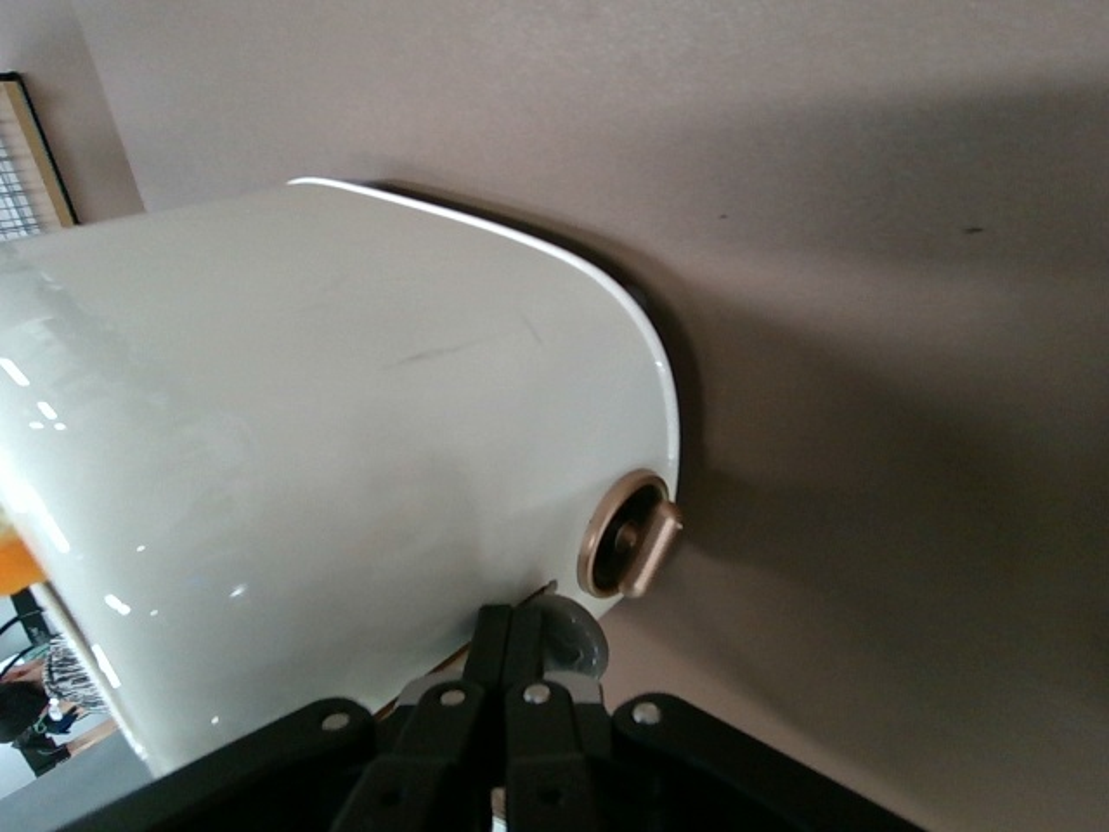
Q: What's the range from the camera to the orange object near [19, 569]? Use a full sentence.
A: The range from the camera to the orange object near [19, 569] is 15.6 cm.
